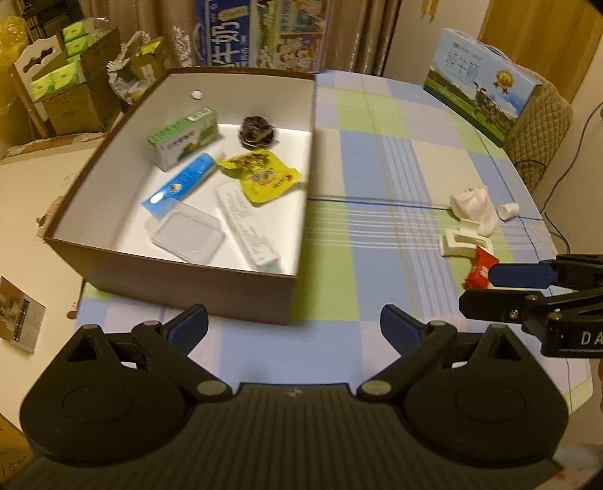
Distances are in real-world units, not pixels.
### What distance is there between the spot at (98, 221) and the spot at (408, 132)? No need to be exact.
About 54cm.

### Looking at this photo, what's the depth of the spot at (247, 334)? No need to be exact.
About 27cm.

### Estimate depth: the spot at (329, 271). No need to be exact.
About 32cm.

